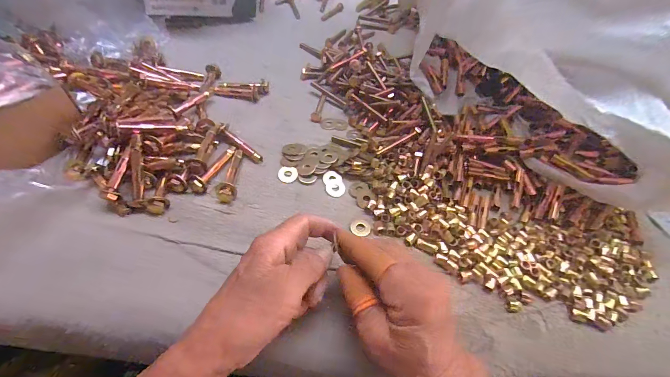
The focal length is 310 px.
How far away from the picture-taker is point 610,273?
0.287 metres

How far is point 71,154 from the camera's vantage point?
0.302 metres

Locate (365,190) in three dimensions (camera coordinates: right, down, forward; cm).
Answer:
(3.3, 0.2, 33.3)

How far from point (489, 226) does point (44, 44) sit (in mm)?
544

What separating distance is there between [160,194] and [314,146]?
0.170m

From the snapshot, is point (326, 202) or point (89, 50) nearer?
point (326, 202)

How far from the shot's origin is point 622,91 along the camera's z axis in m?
0.313

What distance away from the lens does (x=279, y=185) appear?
1.079ft

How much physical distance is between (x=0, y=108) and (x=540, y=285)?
49.5cm

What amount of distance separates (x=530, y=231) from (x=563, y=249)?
32mm

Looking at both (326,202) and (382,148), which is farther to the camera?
(382,148)

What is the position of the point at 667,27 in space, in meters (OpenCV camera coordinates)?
(0.304, -0.146, 0.279)

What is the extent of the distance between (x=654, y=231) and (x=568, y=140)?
0.131 meters

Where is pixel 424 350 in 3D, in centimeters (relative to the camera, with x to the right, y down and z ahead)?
(5.6, 10.0, 18.9)

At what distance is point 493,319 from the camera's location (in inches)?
10.53

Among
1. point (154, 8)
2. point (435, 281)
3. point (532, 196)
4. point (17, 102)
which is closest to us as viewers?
point (435, 281)

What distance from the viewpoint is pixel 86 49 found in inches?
14.04

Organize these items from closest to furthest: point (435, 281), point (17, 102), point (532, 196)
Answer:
1. point (435, 281)
2. point (17, 102)
3. point (532, 196)

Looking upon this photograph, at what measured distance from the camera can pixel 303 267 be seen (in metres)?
0.209

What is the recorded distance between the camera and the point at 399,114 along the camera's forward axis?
1.290 ft

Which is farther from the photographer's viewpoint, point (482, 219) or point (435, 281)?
point (482, 219)

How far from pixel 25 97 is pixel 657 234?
64.1 cm

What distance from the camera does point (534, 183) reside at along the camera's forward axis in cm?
34.2
